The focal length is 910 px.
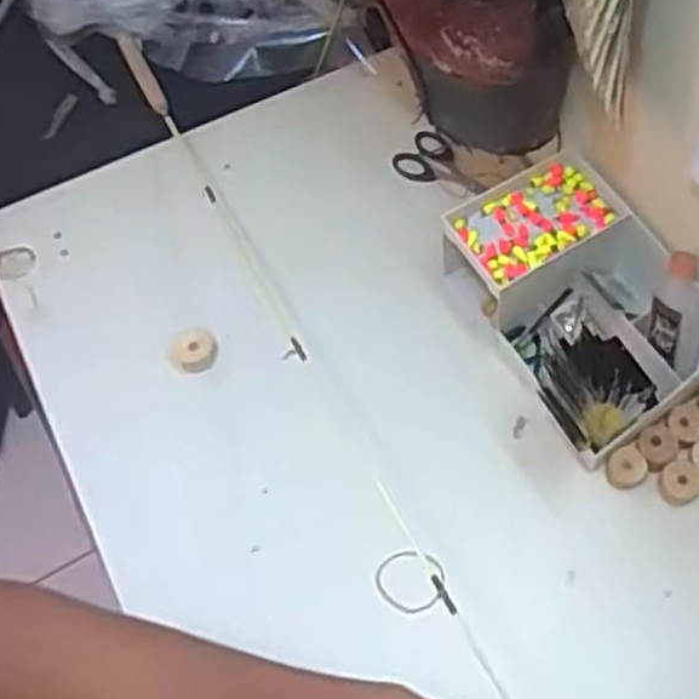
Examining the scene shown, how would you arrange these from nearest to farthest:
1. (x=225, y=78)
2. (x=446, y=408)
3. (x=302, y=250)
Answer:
1. (x=446, y=408)
2. (x=302, y=250)
3. (x=225, y=78)

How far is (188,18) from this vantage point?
97.4cm

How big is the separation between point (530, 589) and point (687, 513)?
0.138 meters

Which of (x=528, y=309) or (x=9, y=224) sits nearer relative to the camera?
(x=528, y=309)

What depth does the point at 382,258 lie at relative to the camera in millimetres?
866

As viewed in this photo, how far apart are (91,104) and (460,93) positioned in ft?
1.345

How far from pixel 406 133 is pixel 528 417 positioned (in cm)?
31.5

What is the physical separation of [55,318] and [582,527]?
508 millimetres

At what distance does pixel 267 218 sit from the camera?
90.0 centimetres

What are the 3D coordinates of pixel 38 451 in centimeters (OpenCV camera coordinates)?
(-46.9, 14.4, 154.6)

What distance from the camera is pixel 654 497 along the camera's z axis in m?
0.734

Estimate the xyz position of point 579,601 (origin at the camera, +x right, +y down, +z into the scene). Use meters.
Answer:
(0.180, 0.192, 0.726)

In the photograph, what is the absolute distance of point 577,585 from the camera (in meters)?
0.730

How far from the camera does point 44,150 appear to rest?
0.936m

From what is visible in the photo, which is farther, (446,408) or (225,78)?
(225,78)

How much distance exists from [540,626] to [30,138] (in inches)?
26.00

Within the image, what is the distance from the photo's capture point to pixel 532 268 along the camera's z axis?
748mm

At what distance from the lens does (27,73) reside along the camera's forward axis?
38.25 inches

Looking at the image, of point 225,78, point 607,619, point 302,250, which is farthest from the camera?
point 225,78

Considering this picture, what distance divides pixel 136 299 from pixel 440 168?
31.4cm

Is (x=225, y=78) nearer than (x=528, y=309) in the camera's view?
No

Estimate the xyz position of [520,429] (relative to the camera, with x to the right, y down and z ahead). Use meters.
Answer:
(0.146, 0.066, 0.780)

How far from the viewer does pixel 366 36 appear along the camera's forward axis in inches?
37.64
